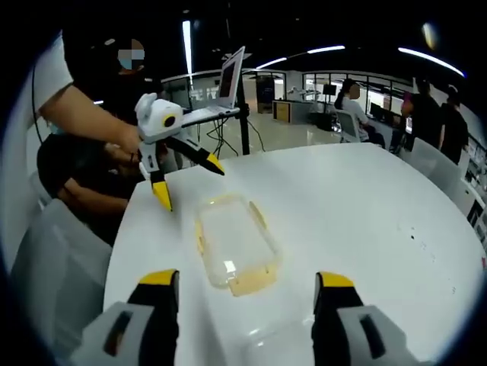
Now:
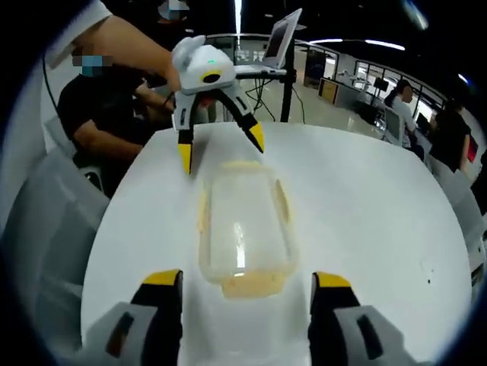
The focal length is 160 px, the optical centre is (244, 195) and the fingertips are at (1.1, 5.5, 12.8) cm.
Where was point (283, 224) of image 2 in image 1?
[263, 231]
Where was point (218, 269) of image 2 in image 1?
[222, 276]
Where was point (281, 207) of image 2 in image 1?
[259, 220]
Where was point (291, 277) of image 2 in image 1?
[281, 267]
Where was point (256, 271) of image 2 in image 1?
[252, 267]
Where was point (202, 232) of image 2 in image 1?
[203, 252]
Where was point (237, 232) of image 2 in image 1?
[229, 247]
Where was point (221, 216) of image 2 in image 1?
[214, 239]
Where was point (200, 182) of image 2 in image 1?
[189, 219]
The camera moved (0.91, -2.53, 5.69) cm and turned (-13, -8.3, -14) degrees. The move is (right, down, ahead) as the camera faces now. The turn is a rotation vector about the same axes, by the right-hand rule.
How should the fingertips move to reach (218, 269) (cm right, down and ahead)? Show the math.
In image 1: (222, 276)
Lens distortion: small
Corrected for the turn = (222, 276) rotated by (13, 8.3, 14) degrees = (233, 230)
Disparity in y = 230 - 269 = -39 px
Pixels from centre = 230 - 195 = 35 px
Depth = (focal length × move down - pixels from centre × move ahead) / disparity = (160 × (-2.53) - 35 × 5.69) / (-39) = (-404.8 - 199.15) / (-39) = -603.95 / (-39) = 15.5 cm
Right of the camera ≈ -2.8 cm
Down from the camera ≈ 7.8 cm
Offset = (right, down, depth) - fingertips = (-2.8, 7.8, 15.5) - (1.1, 5.5, 12.8) = (-3.9, 2.3, 2.7) cm
Would closing now pinch that exact spot? no
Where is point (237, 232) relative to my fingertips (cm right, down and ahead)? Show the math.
In image 1: (229, 247)
Lens distortion: small
Corrected for the turn = (229, 247) rotated by (13, 8.3, 14) degrees = (245, 207)
Disparity in y = 207 - 232 = -25 px
Pixels from centre = 207 - 195 = 12 px
Depth = (focal length × move down - pixels from centre × move ahead) / disparity = (160 × (-2.53) - 12 × 5.69) / (-25) = (-404.8 - 68.28) / (-25) = -473.08 / (-25) = 18.9 cm
Right of the camera = (x - centre x) × depth / focal length = (237 - 244) × 18.9 / 160 = -0.8 cm
Down from the camera = (y - centre y) × depth / focal length = (232 - 195) × 18.9 / 160 = 4.4 cm
Offset = (right, down, depth) - fingertips = (-0.8, 4.4, 18.9) - (1.1, 5.5, 12.8) = (-1.9, -1.1, 6.1) cm
Would closing now pinch that exact spot? no
